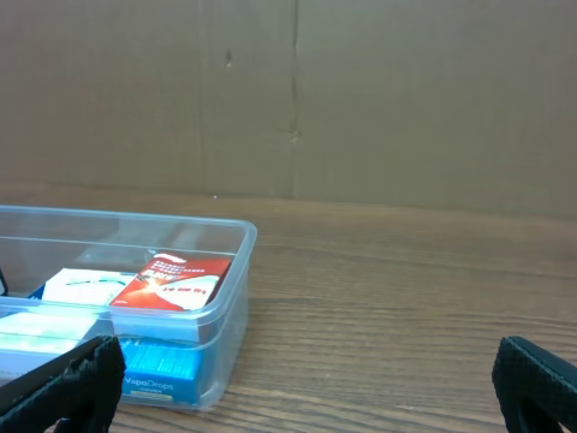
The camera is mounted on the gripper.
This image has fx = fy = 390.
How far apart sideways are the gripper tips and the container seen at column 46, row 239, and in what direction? Left 25.5 cm
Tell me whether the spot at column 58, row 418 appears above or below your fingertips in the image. Below
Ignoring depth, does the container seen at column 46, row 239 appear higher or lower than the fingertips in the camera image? Higher
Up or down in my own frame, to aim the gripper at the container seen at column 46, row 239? Down
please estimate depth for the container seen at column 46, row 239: ~38.2 cm
